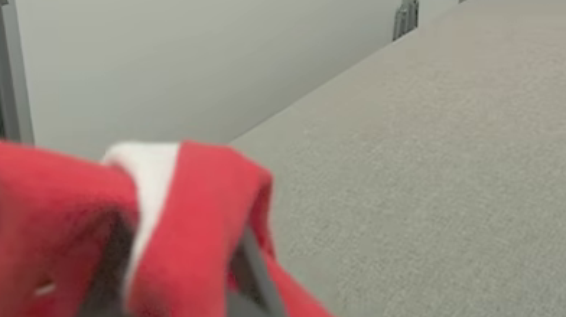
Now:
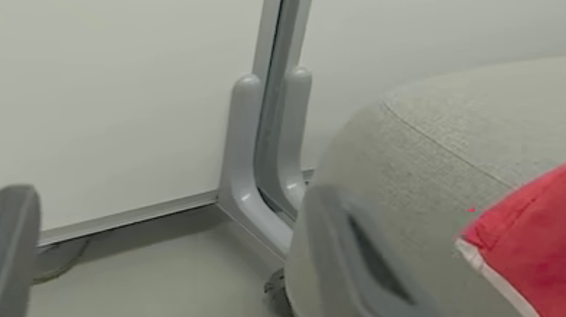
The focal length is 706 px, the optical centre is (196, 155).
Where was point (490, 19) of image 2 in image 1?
[212, 65]
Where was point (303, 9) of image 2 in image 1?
[25, 131]
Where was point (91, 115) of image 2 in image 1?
out of view
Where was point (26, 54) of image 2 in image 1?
out of view
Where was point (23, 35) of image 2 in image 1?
out of view
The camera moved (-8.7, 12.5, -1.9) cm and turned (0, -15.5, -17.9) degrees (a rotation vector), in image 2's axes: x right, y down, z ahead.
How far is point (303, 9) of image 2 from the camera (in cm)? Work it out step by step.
Same point in image 1: (25, 131)
Lens distortion: small
Without the rotation = (25, 131) rotated by (0, 15.5, 17.9) degrees = (231, 111)
Parallax in y = 111 - 9 = 102 px
Pixels from centre = 111 - 155 = -44 px
Depth = (focal length × move down - pixels from centre × move ahead) / parallax = (706 × 12.5 - (-44) × (-1.9)) / 102 = (8825 - 83.6) / 102 = 8741.4 / 102 = 85.7 cm
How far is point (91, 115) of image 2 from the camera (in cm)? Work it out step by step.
Same point in image 1: out of view, so can't triangulate
Depth by eye ≈ 77.1 cm
